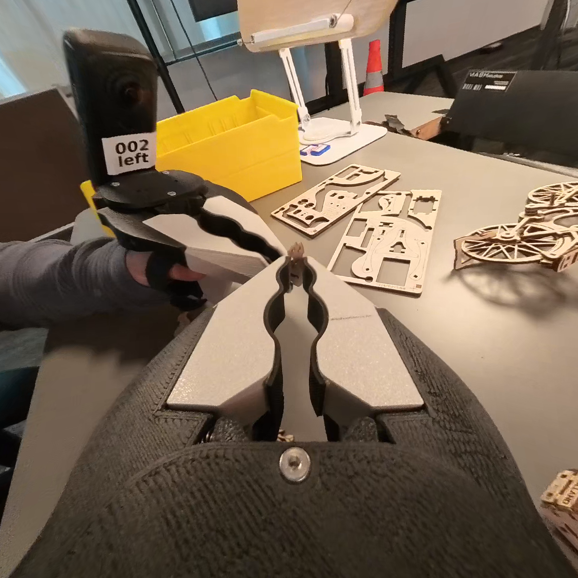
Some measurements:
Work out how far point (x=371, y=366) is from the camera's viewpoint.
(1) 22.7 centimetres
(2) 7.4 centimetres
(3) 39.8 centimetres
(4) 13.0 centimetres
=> (2)
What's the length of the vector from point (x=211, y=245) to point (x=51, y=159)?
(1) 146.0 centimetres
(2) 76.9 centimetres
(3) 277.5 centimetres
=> (3)
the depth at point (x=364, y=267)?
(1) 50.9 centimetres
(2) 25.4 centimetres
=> (2)
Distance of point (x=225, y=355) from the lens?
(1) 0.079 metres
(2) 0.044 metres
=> (1)
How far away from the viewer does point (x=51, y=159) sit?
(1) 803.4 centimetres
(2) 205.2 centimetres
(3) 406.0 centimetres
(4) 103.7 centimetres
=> (2)
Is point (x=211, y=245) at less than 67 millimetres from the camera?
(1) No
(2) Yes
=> (1)
